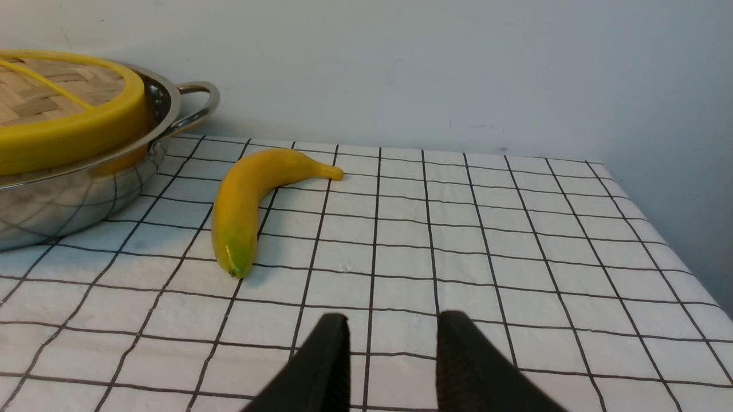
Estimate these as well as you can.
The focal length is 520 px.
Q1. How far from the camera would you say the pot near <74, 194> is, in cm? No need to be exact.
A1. It's about 37 cm away.

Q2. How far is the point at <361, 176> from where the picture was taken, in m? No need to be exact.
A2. It's roughly 0.52 m from the lens.

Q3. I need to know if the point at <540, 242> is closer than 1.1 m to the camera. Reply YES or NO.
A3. YES.

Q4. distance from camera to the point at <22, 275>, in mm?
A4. 366 mm from the camera.

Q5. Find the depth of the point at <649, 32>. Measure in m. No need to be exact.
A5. I'd estimate 0.51 m.

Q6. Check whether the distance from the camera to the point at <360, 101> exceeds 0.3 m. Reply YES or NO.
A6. YES.

